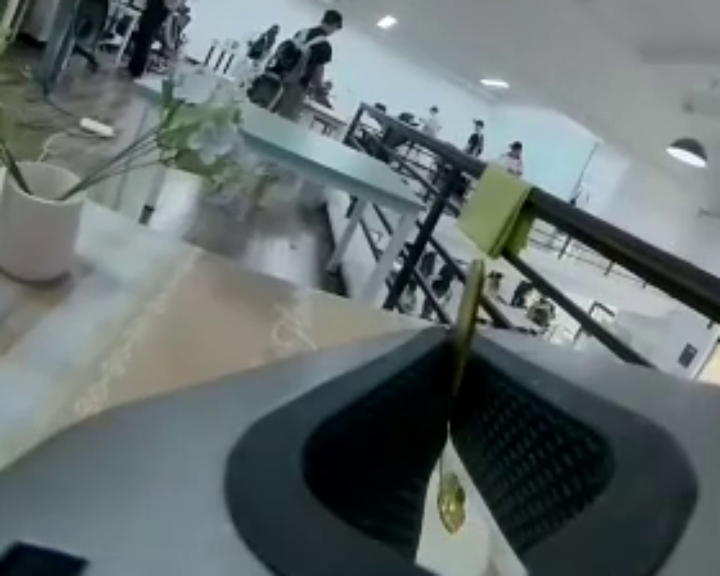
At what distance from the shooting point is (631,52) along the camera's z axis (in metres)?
3.090

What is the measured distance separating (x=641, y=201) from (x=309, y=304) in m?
4.612

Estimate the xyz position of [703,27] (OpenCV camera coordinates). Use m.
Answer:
(3.214, -2.219, 2.130)

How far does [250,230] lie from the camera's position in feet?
7.374

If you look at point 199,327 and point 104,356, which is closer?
point 104,356

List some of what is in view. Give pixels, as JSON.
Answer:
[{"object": "cup", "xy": [477, 541]}, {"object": "upright spoon handle", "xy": [469, 307]}]

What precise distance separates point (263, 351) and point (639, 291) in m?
5.025

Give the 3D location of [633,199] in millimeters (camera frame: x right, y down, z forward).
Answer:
(3092, -832, 3638)

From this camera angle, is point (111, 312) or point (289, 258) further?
point (289, 258)

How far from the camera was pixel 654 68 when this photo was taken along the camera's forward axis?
3084 mm

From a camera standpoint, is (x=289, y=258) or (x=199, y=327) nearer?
(x=199, y=327)

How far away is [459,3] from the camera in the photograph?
2916 millimetres

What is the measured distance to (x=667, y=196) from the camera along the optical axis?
3607mm

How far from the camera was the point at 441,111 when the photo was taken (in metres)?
3.788

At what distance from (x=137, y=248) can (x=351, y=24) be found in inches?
153.17

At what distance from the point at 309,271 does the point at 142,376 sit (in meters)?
1.872

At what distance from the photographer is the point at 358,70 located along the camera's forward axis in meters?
3.569

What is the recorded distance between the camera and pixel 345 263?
87.77 inches
